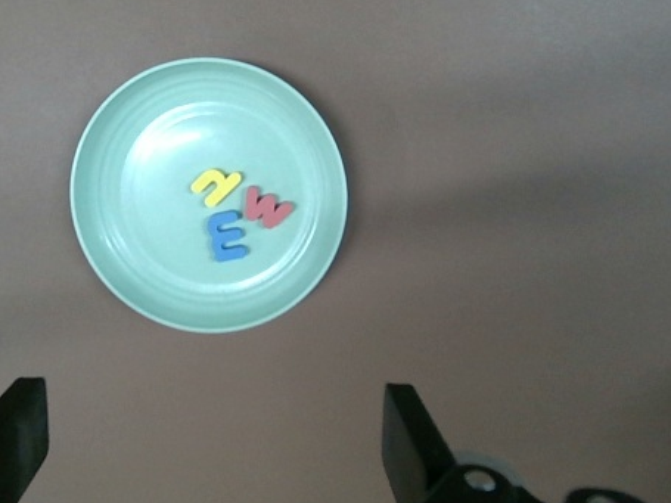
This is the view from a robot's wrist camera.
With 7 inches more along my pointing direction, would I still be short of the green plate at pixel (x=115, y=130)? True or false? True.
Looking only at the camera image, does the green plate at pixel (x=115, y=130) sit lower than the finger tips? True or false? False.
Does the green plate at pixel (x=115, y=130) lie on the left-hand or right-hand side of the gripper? left
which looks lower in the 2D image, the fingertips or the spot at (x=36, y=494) The spot at (x=36, y=494).
